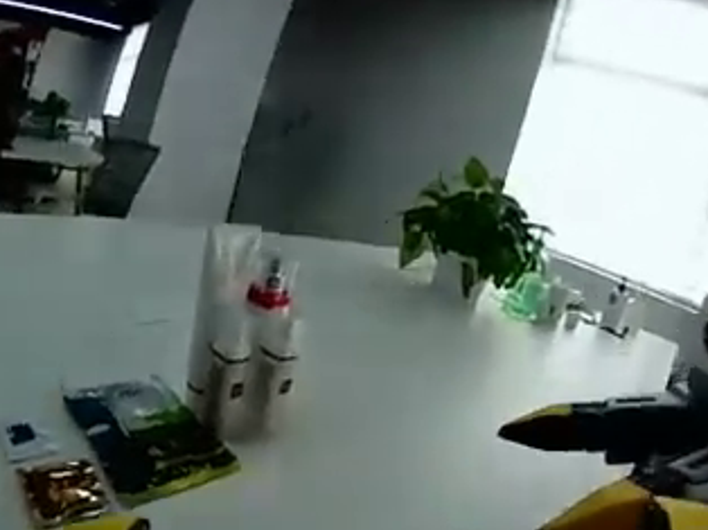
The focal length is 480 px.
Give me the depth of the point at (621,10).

221.3 cm

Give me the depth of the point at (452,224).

120.6 cm

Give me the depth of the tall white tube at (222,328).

38.8 cm

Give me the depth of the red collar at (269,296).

43.2 cm

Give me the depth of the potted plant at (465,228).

119.0 cm

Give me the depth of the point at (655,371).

110.3 cm

